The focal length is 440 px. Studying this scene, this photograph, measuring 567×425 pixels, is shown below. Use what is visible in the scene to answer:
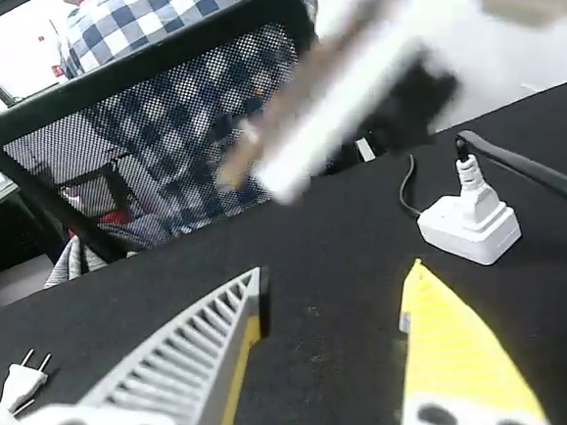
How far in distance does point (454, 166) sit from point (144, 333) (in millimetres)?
255

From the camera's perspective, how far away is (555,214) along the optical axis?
0.248 metres

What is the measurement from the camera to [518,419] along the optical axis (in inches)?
2.97

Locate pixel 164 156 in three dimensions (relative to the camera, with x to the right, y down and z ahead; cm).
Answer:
(-15.7, -7.4, 58.4)

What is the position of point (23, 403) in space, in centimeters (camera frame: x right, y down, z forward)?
(-17.0, 12.5, 29.4)

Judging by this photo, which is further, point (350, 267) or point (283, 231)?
point (283, 231)

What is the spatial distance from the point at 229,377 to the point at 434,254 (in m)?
0.191

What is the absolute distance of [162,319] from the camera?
316mm

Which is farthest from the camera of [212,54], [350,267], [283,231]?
[212,54]

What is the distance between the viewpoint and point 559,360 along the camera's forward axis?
17.5 cm

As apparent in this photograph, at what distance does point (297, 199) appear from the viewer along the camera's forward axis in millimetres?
400

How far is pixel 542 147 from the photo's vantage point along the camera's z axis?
1.015 ft

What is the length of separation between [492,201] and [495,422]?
167 millimetres

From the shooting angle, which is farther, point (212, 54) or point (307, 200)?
point (212, 54)

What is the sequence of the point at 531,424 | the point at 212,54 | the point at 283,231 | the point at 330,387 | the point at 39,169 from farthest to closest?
the point at 39,169
the point at 212,54
the point at 283,231
the point at 330,387
the point at 531,424

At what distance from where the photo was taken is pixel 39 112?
0.541 metres

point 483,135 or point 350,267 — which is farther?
point 483,135

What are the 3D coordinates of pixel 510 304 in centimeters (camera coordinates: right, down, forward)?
(10.5, 4.2, 20.7)

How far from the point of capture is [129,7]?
58.9cm

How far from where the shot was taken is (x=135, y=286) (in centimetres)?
38.2

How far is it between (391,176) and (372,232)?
76mm

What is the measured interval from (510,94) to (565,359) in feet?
4.823

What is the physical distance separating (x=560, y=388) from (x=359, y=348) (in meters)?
0.085
